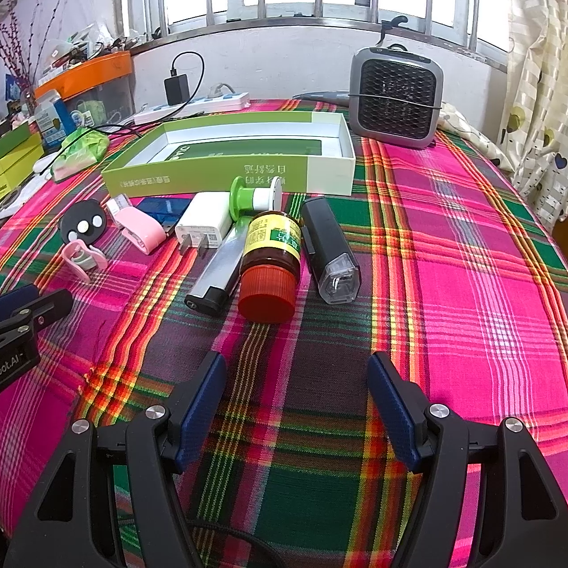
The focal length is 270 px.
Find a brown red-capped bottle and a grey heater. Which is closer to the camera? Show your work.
Brown red-capped bottle: pixel (270, 269), depth ≈ 12.6 cm
Grey heater: pixel (396, 88), depth ≈ 24.7 cm
Depths: 12.6 < 24.7
Answer: brown red-capped bottle
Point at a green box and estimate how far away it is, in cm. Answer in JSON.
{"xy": [257, 140], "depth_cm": 29.8}
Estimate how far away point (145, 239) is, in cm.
16.1
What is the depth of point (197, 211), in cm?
17.2
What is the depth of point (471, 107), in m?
0.516
